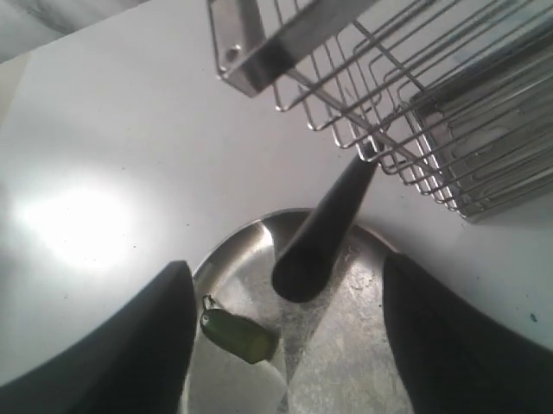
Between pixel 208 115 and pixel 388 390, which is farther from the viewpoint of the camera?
pixel 208 115

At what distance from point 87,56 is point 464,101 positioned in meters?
0.684

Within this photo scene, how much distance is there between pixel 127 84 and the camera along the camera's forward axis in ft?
2.091

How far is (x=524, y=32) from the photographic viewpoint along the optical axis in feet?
0.956

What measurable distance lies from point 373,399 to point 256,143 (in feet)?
0.813

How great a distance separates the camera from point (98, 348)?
77 millimetres

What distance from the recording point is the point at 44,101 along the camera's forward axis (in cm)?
82.8

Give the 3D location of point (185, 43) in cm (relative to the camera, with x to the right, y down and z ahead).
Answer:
(-12.0, -19.5, 57.4)

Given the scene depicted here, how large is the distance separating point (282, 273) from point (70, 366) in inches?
2.66

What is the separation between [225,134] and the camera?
0.457m

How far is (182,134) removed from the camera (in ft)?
1.664

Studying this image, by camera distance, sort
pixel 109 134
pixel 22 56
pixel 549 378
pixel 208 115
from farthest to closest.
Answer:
pixel 22 56 → pixel 109 134 → pixel 208 115 → pixel 549 378

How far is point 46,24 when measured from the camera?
3.803 feet

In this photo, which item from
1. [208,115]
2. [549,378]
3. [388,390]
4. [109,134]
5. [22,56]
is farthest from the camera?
[22,56]

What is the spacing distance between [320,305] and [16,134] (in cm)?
80.0

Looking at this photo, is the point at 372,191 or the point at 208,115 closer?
the point at 372,191

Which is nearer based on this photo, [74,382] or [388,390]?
[74,382]

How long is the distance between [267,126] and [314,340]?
0.208 meters

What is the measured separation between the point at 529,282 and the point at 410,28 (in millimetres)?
210

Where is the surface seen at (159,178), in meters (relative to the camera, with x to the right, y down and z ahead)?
(-0.138, -0.013, 0.507)

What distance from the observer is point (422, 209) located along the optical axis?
11.58 inches

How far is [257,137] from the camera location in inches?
16.66

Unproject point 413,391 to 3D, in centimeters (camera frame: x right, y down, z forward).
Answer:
(3.3, 4.8, 10.3)
